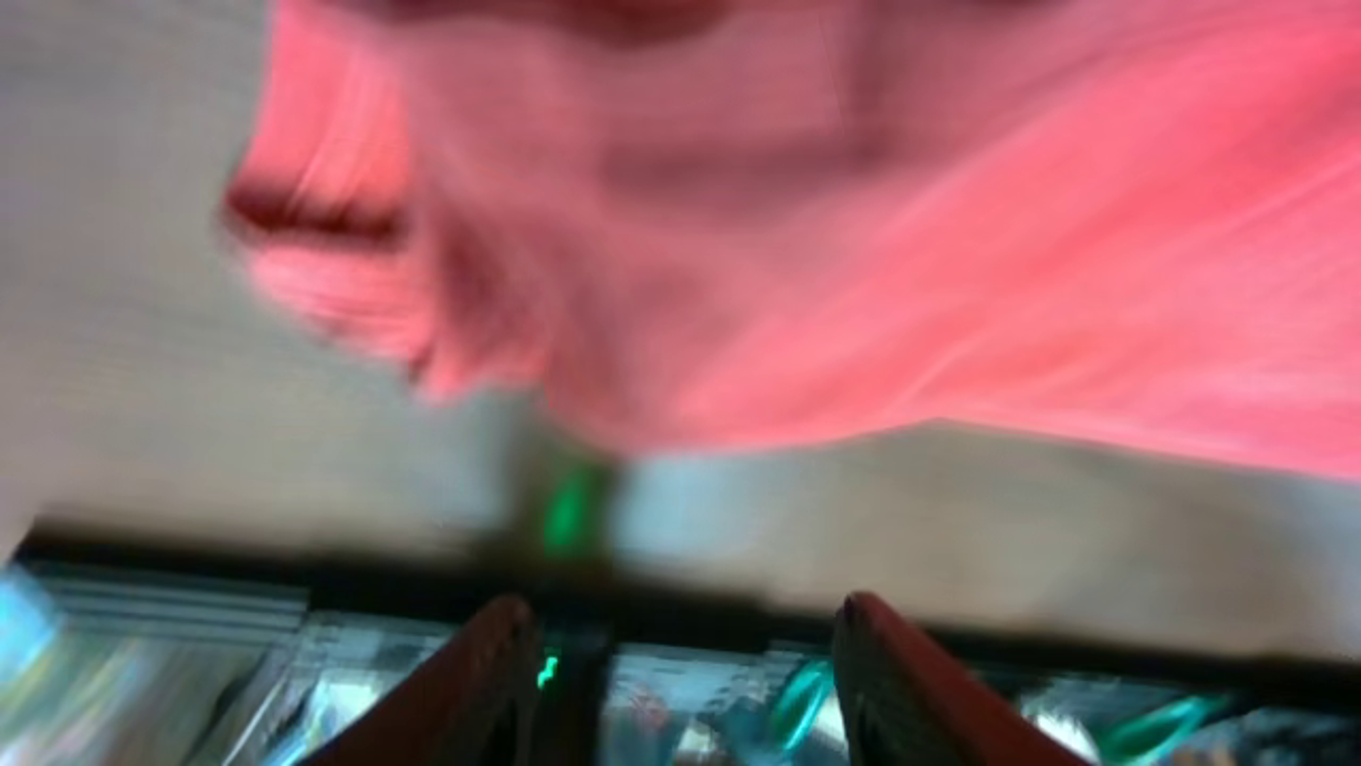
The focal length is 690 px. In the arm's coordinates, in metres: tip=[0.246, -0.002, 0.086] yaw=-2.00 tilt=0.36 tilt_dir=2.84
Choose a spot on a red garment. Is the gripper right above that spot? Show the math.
Red garment: at (781, 222)
Spot straight below the gripper: (665, 217)
Offset right in the image: about 0.028 m
Offset up in the image: about -0.001 m
Image right, in the arm's axes = (cos(yaw), sin(yaw)) = (cos(-2.00), sin(-2.00)) = (-0.416, -0.909)
Image up, in the arm's axes = (-sin(yaw), cos(yaw)) = (0.909, -0.416)
Move = offset right * image right + offset up * image up = 0.028 * (-0.416, -0.909) + (-0.001) * (0.909, -0.416) = (-0.013, -0.025) m
Target = tip + move = (0.246, -0.002) + (-0.013, -0.025) = (0.233, -0.027) m
Distance to move = sqrt((-0.013)^2 + (-0.025)^2) = 0.028 m
Lined up (within 0.02 m)? 0.028 >= 0.02, so no
